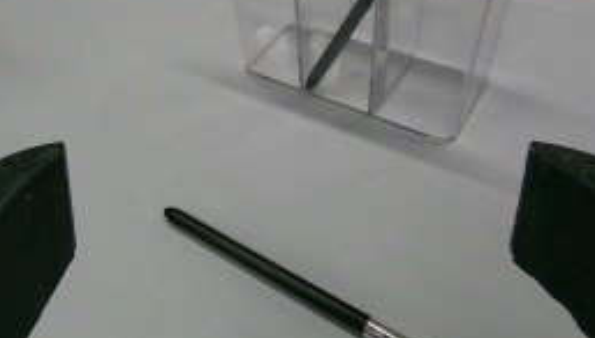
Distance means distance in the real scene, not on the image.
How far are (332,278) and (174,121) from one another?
0.126 meters

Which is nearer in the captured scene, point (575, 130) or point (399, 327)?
point (399, 327)

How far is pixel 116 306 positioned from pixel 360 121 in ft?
0.485

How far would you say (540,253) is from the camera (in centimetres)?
9.7

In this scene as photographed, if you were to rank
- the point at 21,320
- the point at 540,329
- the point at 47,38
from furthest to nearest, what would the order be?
the point at 47,38 > the point at 540,329 > the point at 21,320

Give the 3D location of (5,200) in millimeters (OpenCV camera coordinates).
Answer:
(-41, 4, 67)

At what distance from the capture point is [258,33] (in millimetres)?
269

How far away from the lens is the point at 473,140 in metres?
0.254

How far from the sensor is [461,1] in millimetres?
194

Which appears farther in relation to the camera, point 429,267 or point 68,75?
point 68,75

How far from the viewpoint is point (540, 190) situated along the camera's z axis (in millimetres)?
95

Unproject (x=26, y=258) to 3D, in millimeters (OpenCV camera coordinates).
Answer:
(-41, 13, 73)

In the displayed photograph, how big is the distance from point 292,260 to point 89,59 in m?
0.205

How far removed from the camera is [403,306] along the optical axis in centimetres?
20.0

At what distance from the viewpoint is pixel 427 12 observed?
0.205m

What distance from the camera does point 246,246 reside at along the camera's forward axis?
218mm

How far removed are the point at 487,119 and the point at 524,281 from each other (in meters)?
0.089

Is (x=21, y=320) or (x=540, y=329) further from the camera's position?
(x=540, y=329)

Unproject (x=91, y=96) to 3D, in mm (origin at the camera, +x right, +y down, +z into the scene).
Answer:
(-126, -44, 294)

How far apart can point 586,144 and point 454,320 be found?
11.5 cm

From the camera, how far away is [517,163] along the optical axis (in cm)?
24.3

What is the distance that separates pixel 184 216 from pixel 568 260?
0.167m

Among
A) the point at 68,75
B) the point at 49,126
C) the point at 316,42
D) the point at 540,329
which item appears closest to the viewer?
the point at 540,329
